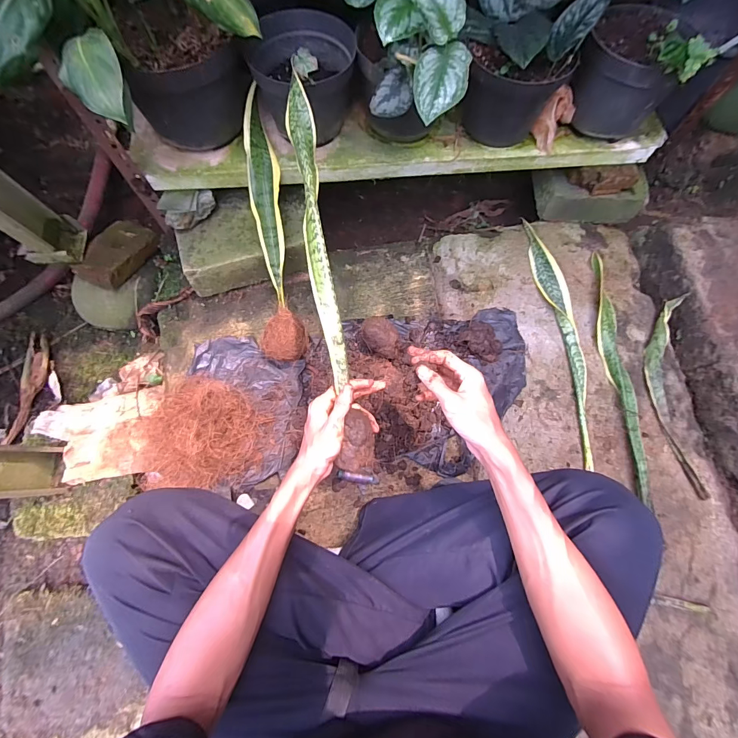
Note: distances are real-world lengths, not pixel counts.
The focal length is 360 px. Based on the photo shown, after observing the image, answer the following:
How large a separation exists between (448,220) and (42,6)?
79.3 cm

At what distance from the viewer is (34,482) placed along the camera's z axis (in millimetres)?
600

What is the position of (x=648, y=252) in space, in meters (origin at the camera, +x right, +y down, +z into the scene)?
(0.686, -0.285, 0.874)

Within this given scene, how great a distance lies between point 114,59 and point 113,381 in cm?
58.8

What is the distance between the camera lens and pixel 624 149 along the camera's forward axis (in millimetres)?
678

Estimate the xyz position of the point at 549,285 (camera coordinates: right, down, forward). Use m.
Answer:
(0.376, -0.175, 0.746)

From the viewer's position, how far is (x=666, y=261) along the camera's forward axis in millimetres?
839

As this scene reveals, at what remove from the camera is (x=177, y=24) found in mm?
545

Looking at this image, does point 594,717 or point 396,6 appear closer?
point 594,717

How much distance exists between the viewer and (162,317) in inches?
28.23

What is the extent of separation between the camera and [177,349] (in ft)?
2.253

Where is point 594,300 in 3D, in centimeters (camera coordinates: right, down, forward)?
(46.9, -14.2, 74.1)

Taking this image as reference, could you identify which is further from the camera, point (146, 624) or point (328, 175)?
point (328, 175)

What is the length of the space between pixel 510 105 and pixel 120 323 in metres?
0.849

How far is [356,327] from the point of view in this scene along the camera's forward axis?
709 millimetres

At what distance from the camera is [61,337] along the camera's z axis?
2.551 feet

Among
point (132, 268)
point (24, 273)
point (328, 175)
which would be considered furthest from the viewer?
point (24, 273)

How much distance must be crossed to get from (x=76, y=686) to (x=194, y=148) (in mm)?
902

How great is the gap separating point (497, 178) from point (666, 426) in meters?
0.695

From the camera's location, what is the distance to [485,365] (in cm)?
70.4

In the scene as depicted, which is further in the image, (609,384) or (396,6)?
(609,384)

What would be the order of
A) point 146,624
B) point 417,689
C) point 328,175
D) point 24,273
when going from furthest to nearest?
1. point 24,273
2. point 328,175
3. point 417,689
4. point 146,624

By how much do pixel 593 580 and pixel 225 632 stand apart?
1.177ft
